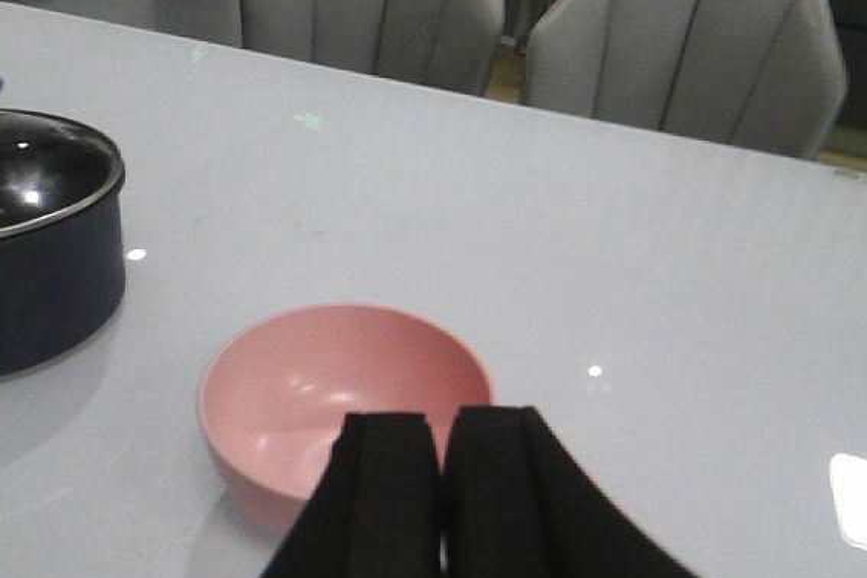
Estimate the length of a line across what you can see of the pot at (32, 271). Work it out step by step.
Actual size ≈ 15.6 cm
Edges: (32, 112), (32, 364)
Size in pixels = 364 − 112 = 252 px
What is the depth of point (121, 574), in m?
0.32
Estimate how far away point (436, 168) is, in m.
0.72
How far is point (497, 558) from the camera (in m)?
0.09
